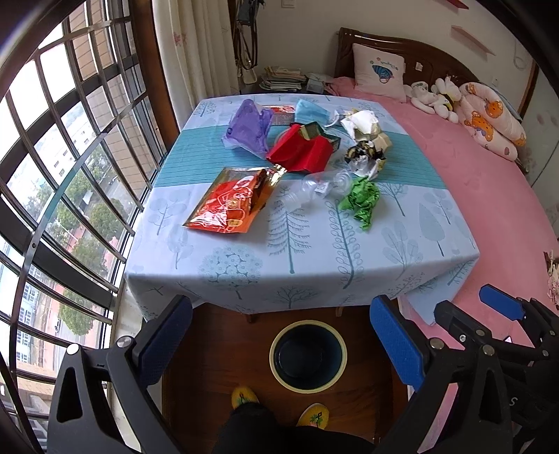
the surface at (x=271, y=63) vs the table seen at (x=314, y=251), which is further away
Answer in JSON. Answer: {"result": "surface at (x=271, y=63)"}
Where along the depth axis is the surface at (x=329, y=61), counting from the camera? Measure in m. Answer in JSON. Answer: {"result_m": 1.152}
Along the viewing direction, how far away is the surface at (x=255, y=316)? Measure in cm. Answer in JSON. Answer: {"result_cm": 88.2}
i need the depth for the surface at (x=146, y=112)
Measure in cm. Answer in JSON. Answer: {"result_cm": 68.0}
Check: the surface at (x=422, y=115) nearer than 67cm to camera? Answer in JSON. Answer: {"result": false}
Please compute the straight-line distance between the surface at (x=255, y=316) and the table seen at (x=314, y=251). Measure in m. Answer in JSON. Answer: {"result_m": 0.682}
